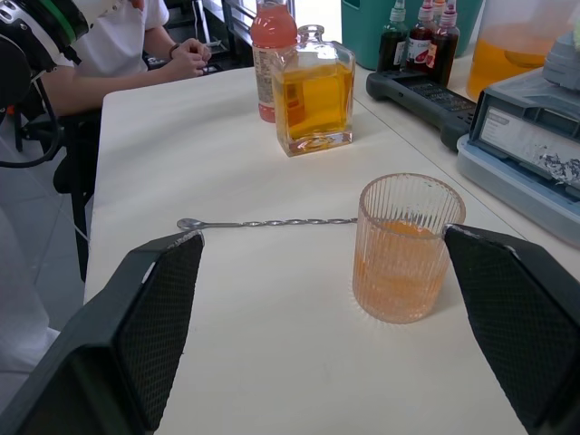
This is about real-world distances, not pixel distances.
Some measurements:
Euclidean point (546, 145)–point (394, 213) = 0.180 meters
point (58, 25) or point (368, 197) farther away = point (58, 25)
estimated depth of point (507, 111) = 0.347 meters
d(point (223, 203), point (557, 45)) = 0.362 meters
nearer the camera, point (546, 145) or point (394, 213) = point (394, 213)
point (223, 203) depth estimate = 0.380 meters
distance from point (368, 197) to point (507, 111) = 0.208 meters
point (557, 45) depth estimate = 0.333 meters
